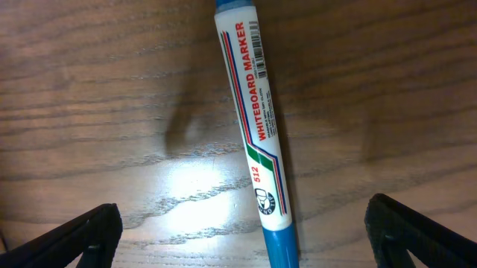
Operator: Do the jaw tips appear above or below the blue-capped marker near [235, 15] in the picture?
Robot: below
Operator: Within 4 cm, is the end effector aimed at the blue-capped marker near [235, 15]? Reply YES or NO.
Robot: NO
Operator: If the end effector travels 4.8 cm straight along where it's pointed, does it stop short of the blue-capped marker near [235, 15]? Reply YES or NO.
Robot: NO
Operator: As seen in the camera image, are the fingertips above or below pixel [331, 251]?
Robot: above
